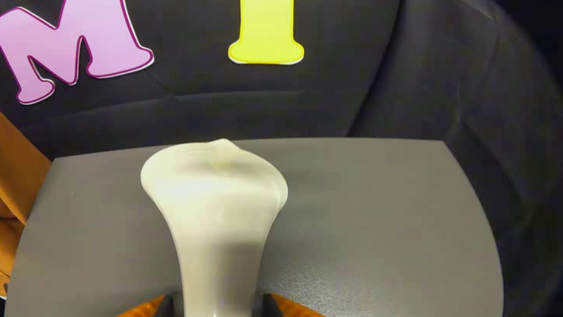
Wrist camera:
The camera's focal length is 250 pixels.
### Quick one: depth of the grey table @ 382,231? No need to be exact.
About 20 centimeters

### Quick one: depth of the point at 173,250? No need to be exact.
About 16 centimeters

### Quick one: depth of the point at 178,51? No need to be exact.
About 43 centimeters

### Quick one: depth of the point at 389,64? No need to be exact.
About 57 centimeters

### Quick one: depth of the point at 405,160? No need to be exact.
About 27 centimeters

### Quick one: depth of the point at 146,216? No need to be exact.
About 18 centimeters

